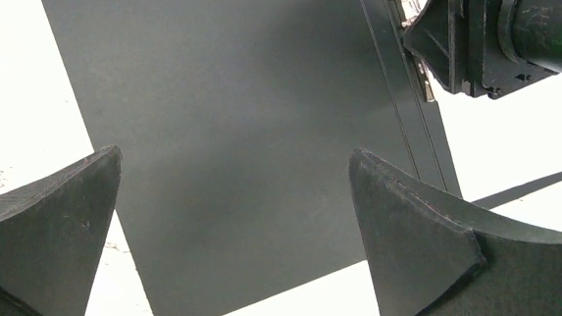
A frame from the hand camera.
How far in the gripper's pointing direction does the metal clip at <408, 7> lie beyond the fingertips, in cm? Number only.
17.8

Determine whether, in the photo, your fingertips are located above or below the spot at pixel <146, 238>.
above

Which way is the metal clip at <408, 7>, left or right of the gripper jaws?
right

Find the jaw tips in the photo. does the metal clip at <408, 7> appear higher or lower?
higher

